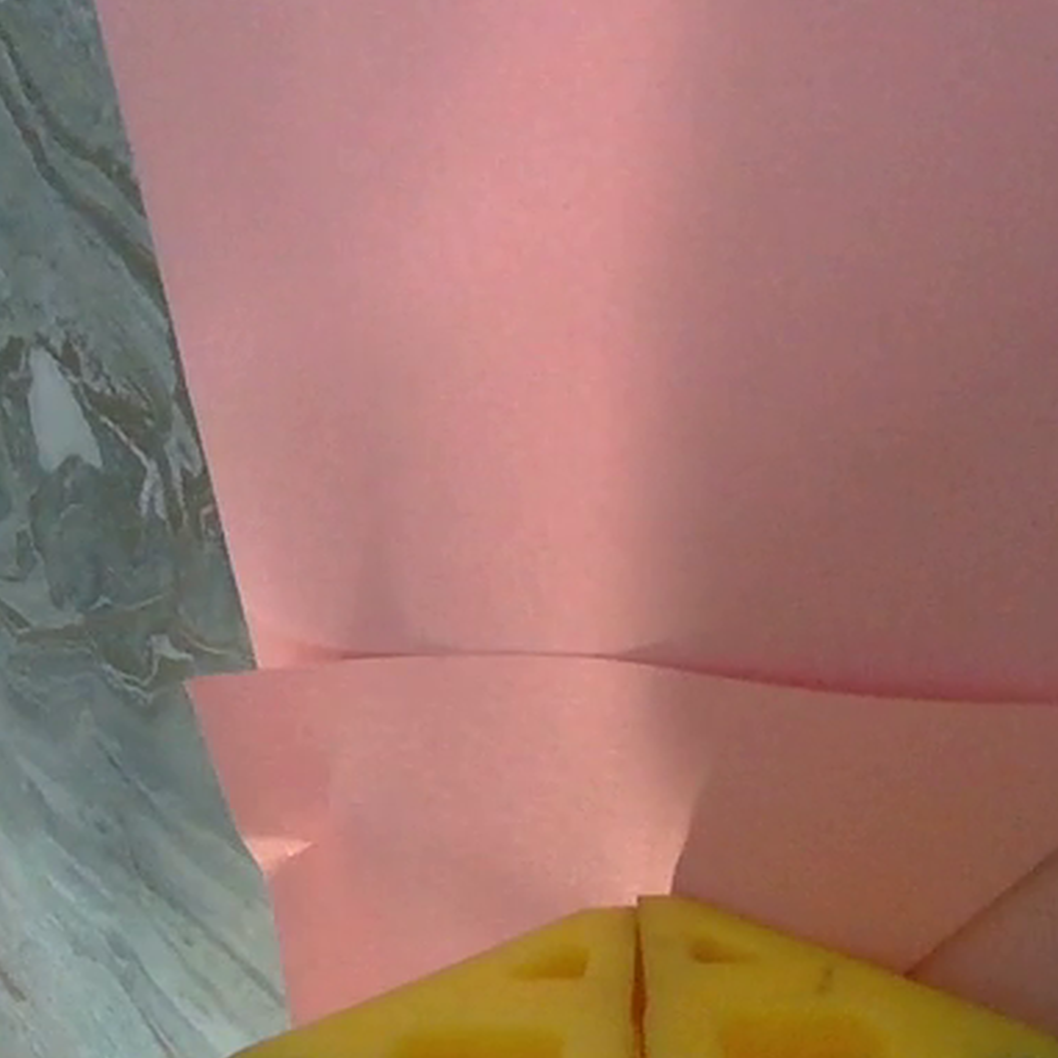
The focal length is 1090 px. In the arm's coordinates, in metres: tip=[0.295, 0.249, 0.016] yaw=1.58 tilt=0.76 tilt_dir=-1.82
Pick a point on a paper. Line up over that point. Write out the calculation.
Paper: at (679, 267)
Going straight down, the gripper lands at: (658, 944)
Offset right in the image ~ 0.005 m
Offset up in the image ~ 0.057 m
Image right, in the arm's axes = (cos(yaw), sin(yaw)) = (cos(1.58), sin(1.58)) = (-0.009, 1.000)
Image up, in the arm's axes = (-sin(yaw), cos(yaw)) = (-1.000, -0.009)
Move = offset right * image right + offset up * image up = 0.005 * (-0.009, 1.000) + 0.057 * (-1.000, -0.009) = (-0.057, 0.004) m
New position = tip + move = (0.295, 0.249) + (-0.057, 0.004) = (0.238, 0.253) m
Length of the move = sqrt((-0.057)**2 + 0.004**2) = 0.057 m
Lined up before moving (within 0.02 m)? 0.057 >= 0.02, so no
